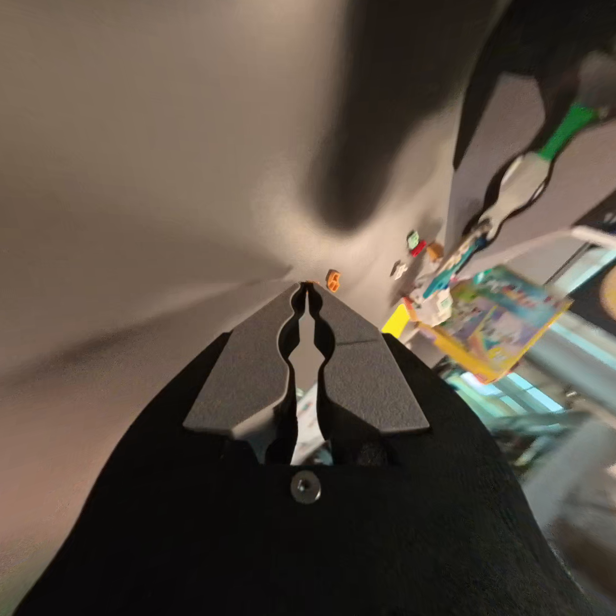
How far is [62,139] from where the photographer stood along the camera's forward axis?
0.213 ft

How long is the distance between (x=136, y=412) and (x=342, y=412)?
134 mm

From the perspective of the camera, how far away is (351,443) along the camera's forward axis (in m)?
0.074

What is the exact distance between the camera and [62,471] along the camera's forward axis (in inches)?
5.43

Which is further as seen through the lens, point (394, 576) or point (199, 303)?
point (199, 303)

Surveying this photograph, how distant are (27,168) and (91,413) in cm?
11.1

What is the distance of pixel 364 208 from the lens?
159 millimetres

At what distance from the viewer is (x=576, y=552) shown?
3.296m

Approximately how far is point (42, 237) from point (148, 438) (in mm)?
65

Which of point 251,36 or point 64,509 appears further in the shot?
point 64,509

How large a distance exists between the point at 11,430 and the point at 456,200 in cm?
23.6

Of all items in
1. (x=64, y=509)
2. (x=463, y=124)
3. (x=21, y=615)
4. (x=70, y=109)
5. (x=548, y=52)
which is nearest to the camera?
(x=21, y=615)

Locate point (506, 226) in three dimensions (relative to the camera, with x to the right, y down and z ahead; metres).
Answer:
(0.104, -0.043, 0.135)

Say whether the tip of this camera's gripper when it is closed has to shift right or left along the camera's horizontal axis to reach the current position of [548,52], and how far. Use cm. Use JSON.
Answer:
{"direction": "right", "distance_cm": 9.2}

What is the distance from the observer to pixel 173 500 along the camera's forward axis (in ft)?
0.159

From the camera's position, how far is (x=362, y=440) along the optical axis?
0.067 m

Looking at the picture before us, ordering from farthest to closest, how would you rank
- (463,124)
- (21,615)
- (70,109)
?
(463,124) → (70,109) → (21,615)

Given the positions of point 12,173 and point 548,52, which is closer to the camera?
point 12,173

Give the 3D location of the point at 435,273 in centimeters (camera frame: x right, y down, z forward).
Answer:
(7.1, -1.9, 14.4)

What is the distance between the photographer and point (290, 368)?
0.082 metres

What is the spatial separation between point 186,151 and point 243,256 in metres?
0.049

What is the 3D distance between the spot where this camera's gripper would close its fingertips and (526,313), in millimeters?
451

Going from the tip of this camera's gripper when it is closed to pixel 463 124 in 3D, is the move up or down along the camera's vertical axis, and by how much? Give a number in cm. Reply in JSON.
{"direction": "up", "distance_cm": 7.8}

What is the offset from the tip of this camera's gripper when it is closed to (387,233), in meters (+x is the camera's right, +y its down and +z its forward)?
(0.061, -0.043, 0.043)

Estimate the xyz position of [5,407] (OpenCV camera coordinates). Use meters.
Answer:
(-0.114, 0.037, 0.098)

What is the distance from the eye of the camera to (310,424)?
409 millimetres

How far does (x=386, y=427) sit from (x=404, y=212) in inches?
6.73
